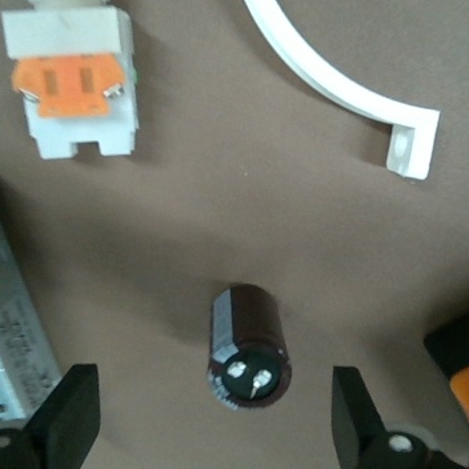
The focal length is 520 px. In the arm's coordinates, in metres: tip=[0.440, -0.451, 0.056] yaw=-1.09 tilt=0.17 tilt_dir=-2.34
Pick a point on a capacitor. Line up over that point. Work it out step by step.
Capacitor: pixel (249, 371)
Where the gripper would land: (214, 383)
Gap right in the picture: about 0.012 m
Gap up in the picture: about 0.005 m
Picture right, in the arm's axes = (cos(yaw), sin(yaw)) = (cos(-1.09), sin(-1.09)) = (0.462, -0.887)
Picture up, in the arm's axes = (-sin(yaw), cos(yaw)) = (0.887, 0.462)
Move = gap right * picture right + gap up * picture up = 0.012 * (0.462, -0.887) + 0.005 * (0.887, 0.462) = (0.010, -0.008) m
New position = tip + move = (0.440, -0.451) + (0.010, -0.008) = (0.450, -0.459) m
Length of the move = sqrt(0.010^2 + (-0.008)^2) = 0.013 m
Already lined up (within 0.02 m)? 0.013 < 0.02, so yes
